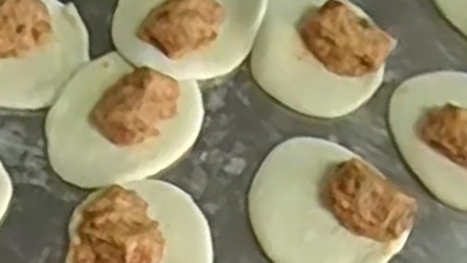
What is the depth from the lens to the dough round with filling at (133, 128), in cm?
52.2
